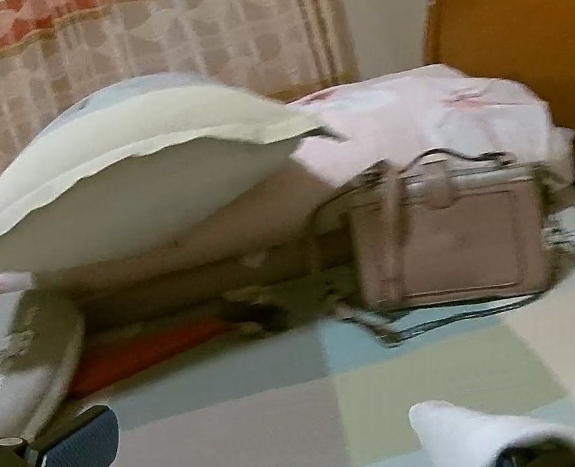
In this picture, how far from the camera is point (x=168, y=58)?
84.9 inches.
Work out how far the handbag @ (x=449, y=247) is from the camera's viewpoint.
18.9 inches.
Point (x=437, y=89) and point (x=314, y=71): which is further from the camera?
Point (x=314, y=71).
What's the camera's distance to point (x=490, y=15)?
38.3 inches.
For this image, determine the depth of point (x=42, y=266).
19.7 inches.
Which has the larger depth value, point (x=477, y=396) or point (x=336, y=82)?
Point (x=336, y=82).
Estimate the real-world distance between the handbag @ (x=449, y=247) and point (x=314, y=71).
73.9 inches.
